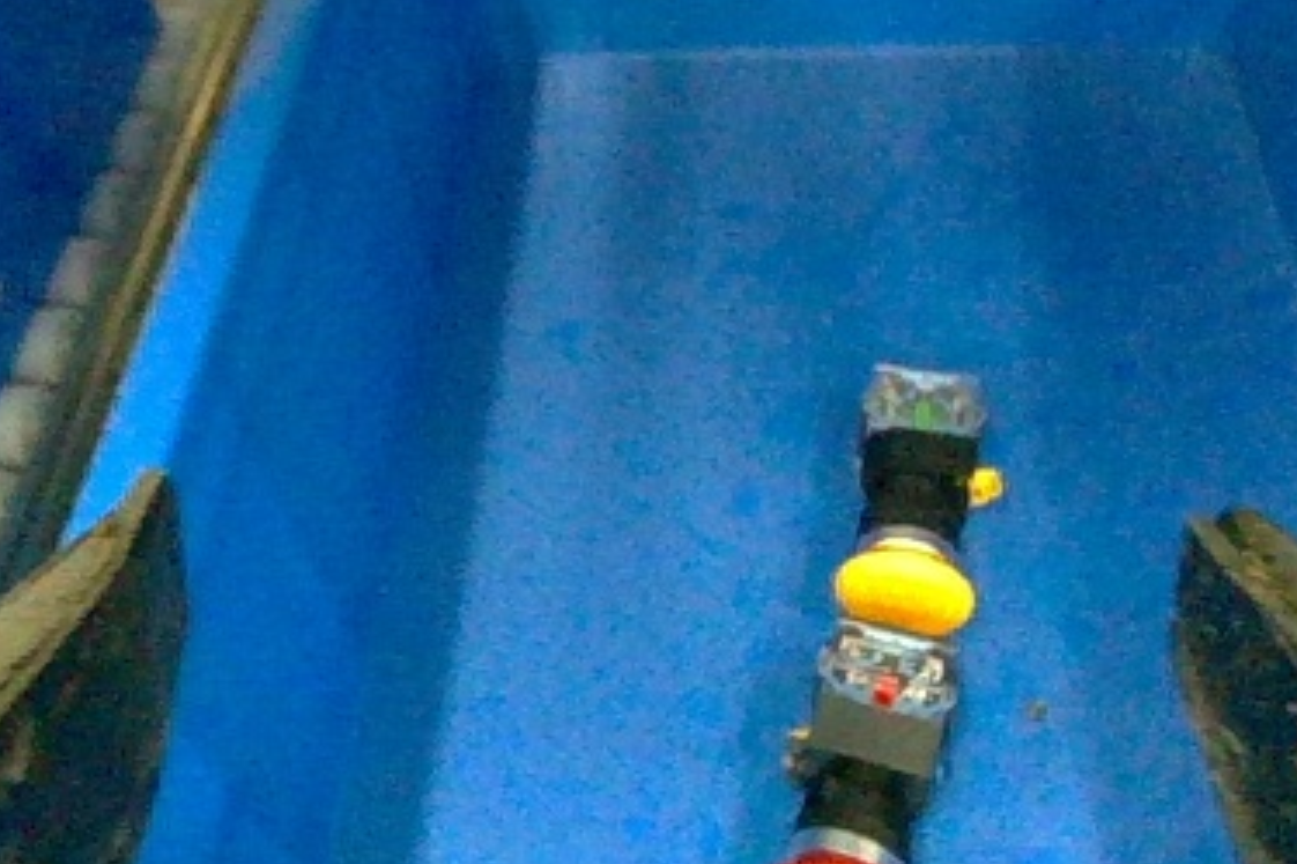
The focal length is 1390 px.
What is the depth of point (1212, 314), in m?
0.479
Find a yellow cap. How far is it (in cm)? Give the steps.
Location: (903, 584)
Edge pixels: (840, 568), (971, 601)
Size in the image = sqrt((971 - 840)^2 + (601 - 568)^2) = 135 px
Physical size ≈ 3.6 cm
Depth = focal length * physical size / size in the image = 1390 * 3.6 / 135 = 37.1 cm
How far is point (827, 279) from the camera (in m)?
0.512
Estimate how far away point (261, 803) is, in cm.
34.7
